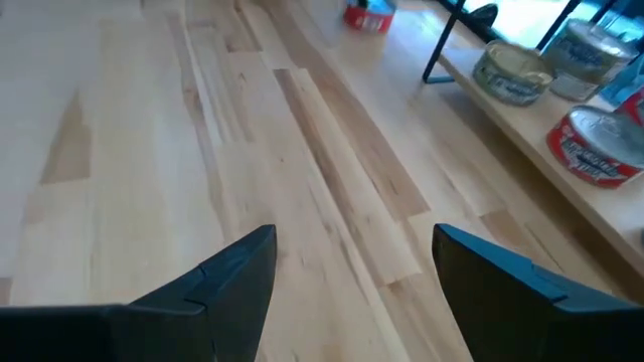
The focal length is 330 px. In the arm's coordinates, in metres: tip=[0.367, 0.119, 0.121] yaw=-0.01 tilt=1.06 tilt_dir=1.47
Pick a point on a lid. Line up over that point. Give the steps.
Lid: at (611, 132)
Where the gripper would land: (309, 341)
Error right in the picture: about 0.277 m
Error up in the picture: about 0.184 m
Picture right, in the arm's axes = (cos(yaw), sin(yaw)) = (cos(-0.01), sin(-0.01)) = (1.000, -0.010)
Picture up, in the arm's axes = (-sin(yaw), cos(yaw)) = (0.010, 1.000)
Move = error right * picture right + error up * picture up = 0.277 * (1.000, -0.010) + 0.184 * (0.010, 1.000) = (0.279, 0.181) m
Goal = tip + move = (0.367, 0.119) + (0.279, 0.181) = (0.646, 0.300) m
Length of the move = sqrt(0.279^2 + 0.181^2) = 0.333 m
Lined up already (within 0.02 m)? 0.333 >= 0.02, so no
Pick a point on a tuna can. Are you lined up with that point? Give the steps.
Tuna can: at (585, 51)
Where the gripper would land: (309, 341)
Error right in the picture: about 0.290 m
Error up in the picture: about 0.296 m
Picture right, in the arm's axes = (cos(yaw), sin(yaw)) = (cos(-0.01), sin(-0.01)) = (1.000, -0.010)
Picture up, in the arm's axes = (-sin(yaw), cos(yaw)) = (0.010, 1.000)
Move = error right * picture right + error up * picture up = 0.290 * (1.000, -0.010) + 0.296 * (0.010, 1.000) = (0.293, 0.293) m
Goal = tip + move = (0.367, 0.119) + (0.293, 0.293) = (0.660, 0.412) m
Length of the move = sqrt(0.293^2 + 0.293^2) = 0.414 m
Lined up (within 0.02 m)? 0.414 >= 0.02, so no
